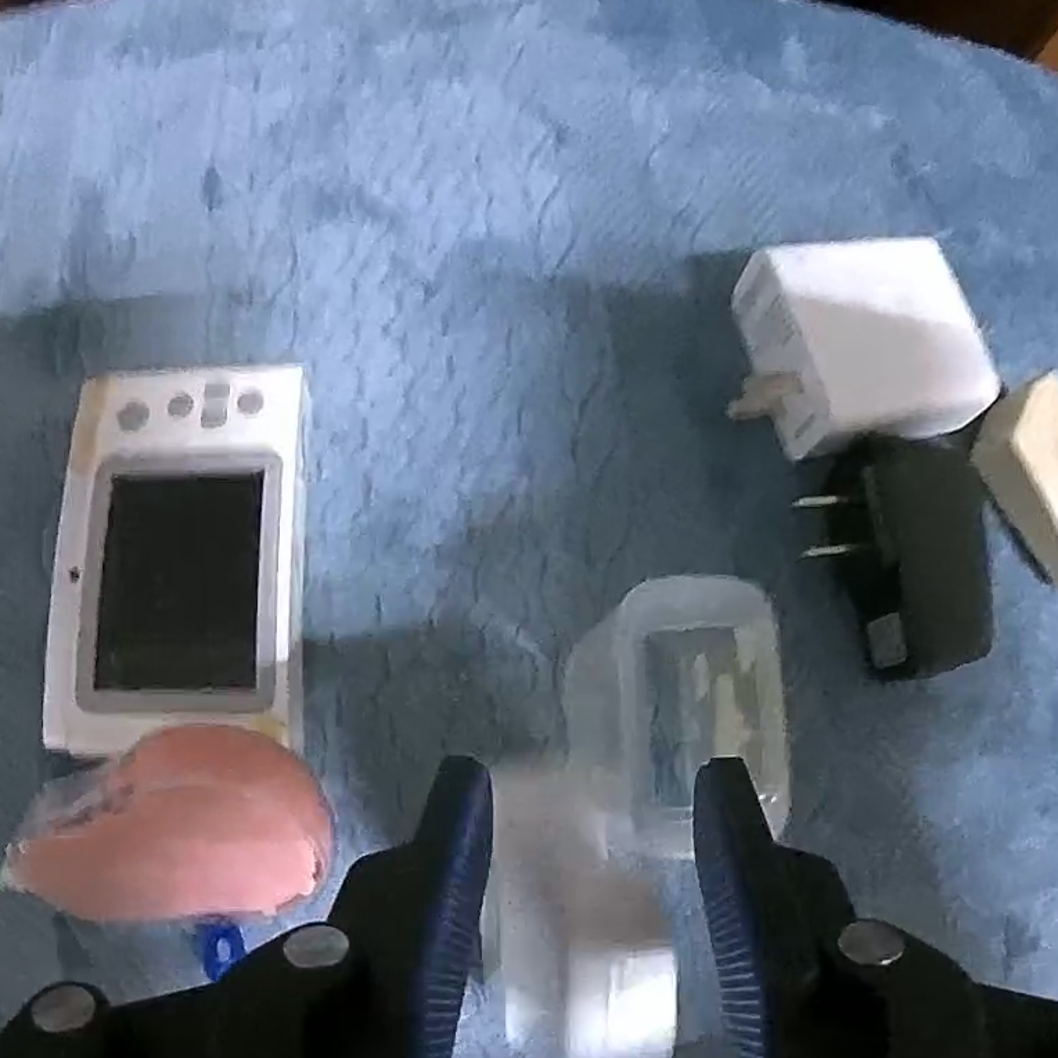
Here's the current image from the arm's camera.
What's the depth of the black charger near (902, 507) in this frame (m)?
approx. 0.195 m

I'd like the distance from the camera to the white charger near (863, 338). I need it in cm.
approx. 19.9 cm

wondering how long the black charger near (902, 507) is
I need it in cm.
approx. 5.9 cm

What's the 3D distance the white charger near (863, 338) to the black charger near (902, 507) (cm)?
approx. 4.3 cm

